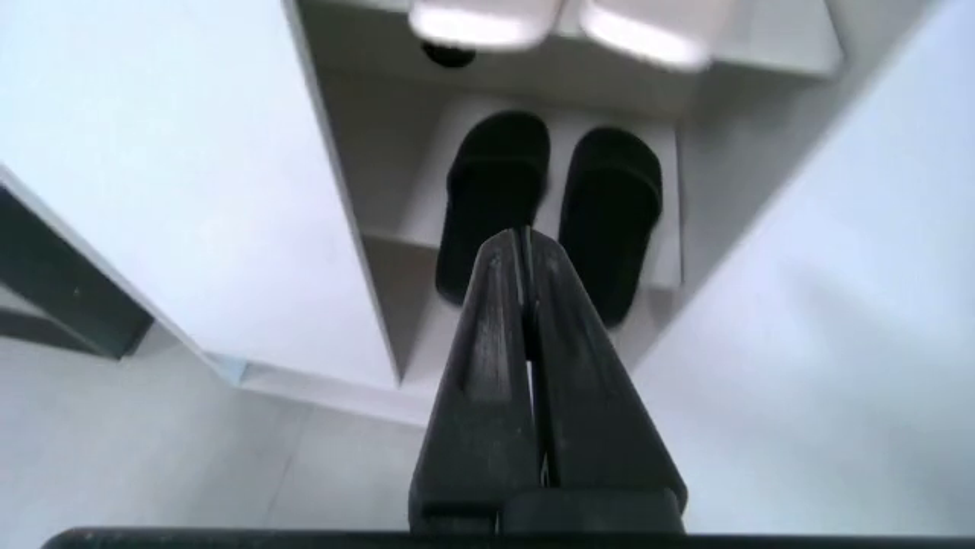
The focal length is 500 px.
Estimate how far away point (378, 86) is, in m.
0.55
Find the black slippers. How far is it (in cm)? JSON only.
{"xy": [495, 182], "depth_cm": 47.0}
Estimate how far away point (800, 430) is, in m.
0.68
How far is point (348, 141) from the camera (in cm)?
50.9
